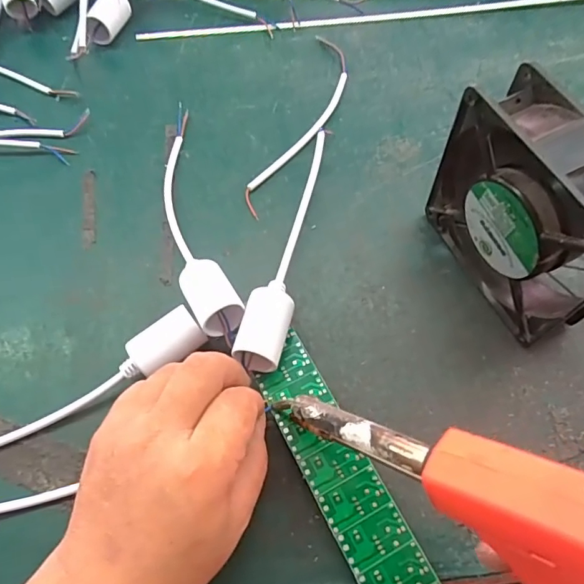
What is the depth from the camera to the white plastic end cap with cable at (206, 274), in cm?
33.6
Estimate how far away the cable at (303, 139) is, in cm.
39.6
